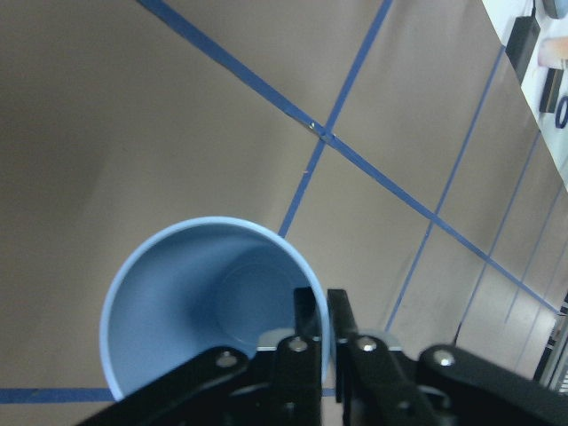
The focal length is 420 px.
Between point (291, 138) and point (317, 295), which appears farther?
point (291, 138)

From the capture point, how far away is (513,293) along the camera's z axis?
845mm

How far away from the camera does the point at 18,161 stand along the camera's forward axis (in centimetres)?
21.3

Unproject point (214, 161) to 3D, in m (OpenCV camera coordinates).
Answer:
(-0.054, -0.036, 0.291)

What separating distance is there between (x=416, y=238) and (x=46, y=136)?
1.367 ft

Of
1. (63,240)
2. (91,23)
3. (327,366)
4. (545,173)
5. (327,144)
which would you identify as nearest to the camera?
(327,366)

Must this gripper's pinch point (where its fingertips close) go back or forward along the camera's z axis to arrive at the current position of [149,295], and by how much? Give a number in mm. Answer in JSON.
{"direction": "forward", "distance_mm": 19}

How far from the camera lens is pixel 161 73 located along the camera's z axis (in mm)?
249

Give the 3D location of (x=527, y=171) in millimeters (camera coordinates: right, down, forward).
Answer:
(404, -69, 708)

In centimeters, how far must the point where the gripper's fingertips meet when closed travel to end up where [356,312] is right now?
32.3

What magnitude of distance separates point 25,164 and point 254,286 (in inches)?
5.48

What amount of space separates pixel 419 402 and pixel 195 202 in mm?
232

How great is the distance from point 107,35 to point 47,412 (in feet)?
0.758

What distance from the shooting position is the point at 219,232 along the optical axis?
0.591 ft

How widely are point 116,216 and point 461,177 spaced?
1.467ft

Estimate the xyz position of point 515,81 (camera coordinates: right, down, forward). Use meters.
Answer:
(0.313, -0.183, 0.578)

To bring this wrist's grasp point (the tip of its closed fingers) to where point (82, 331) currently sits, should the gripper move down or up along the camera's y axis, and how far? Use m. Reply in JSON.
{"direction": "down", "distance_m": 0.037}

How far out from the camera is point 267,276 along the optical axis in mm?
249

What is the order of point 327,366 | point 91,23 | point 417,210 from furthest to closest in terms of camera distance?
point 417,210 → point 91,23 → point 327,366

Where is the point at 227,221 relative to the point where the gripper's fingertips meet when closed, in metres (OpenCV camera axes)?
(-0.036, -0.035, 0.001)

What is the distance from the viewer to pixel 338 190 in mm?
389

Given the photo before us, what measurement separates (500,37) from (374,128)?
255 mm

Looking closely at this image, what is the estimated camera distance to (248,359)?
109 mm

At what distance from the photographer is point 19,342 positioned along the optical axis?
238 mm

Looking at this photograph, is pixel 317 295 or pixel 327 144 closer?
pixel 317 295

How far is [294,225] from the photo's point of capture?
0.363 metres

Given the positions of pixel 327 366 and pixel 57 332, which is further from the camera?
pixel 57 332
